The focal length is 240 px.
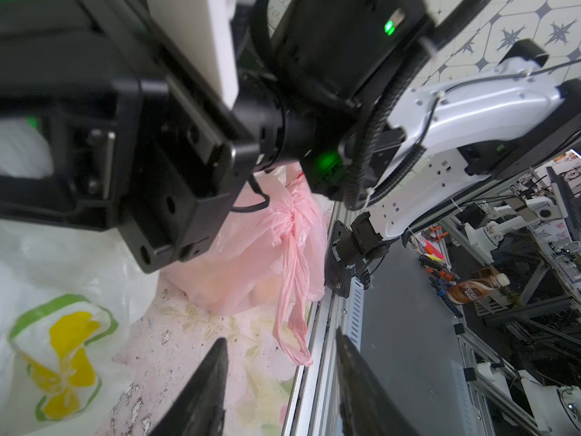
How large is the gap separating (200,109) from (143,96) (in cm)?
1.7

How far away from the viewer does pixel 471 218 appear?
4.277 feet

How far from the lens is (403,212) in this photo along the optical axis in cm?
42.5

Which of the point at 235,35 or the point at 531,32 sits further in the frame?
the point at 531,32

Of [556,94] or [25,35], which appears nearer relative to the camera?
[25,35]

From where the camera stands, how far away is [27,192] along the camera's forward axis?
74 mm

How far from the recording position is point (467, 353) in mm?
755

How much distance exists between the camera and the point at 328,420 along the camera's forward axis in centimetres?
39.9

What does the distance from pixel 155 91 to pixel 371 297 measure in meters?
0.631

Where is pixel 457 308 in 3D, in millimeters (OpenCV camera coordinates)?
(564, 286, 854)

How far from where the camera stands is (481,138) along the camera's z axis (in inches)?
10.20

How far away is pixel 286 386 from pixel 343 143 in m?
0.366

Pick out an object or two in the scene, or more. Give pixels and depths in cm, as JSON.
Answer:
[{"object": "pink bag", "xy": [252, 248], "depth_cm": 27.7}, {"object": "knot", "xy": [290, 217], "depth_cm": 27.8}]

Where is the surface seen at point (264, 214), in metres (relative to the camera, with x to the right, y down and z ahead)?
(-0.029, -0.004, 0.270)

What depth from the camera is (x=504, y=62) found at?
264 mm

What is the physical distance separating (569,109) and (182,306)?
0.484 metres

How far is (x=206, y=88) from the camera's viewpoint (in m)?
0.081

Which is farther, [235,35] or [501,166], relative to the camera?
[501,166]
